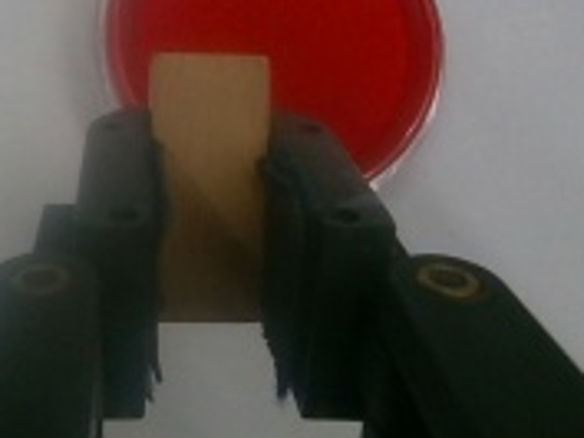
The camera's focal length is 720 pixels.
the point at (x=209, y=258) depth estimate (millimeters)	99
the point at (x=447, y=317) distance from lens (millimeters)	72
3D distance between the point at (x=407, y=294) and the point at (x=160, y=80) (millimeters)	46
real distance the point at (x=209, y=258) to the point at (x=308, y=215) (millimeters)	23
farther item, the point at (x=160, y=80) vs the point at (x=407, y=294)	point at (x=160, y=80)
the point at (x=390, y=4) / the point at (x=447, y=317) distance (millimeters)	115
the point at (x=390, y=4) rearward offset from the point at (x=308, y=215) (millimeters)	89
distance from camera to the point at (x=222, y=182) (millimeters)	100
